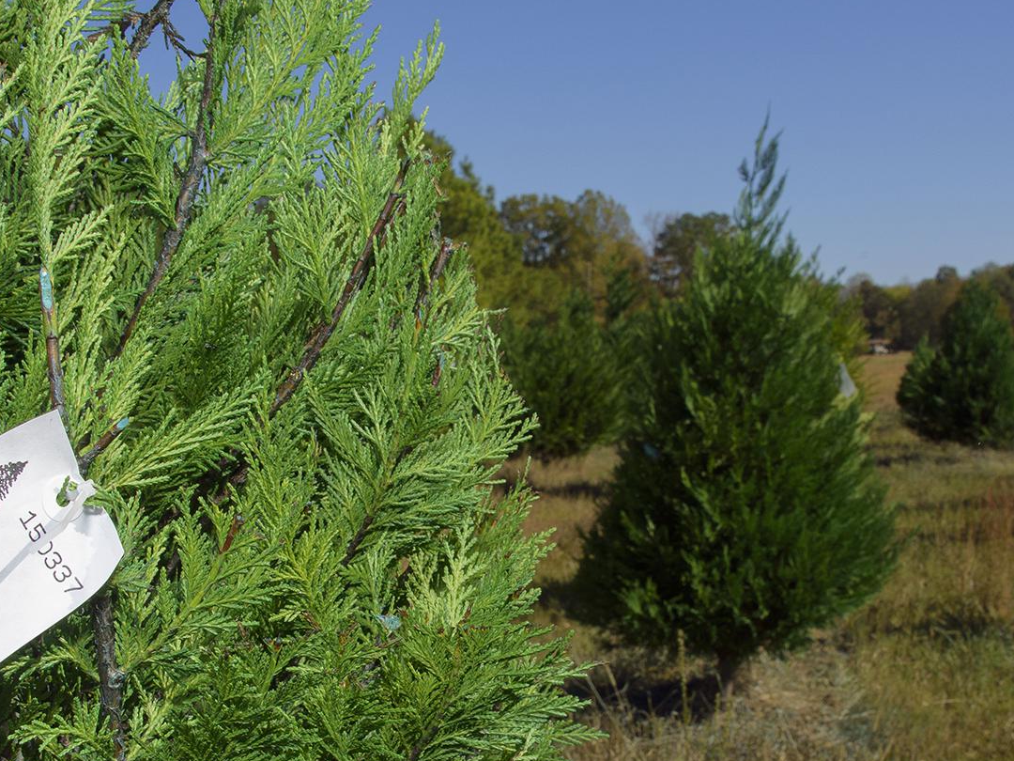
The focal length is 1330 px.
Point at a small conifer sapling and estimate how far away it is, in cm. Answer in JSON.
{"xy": [741, 458], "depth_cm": 435.5}
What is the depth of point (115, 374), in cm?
109.4
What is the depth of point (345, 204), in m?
1.27
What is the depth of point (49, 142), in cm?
109.7
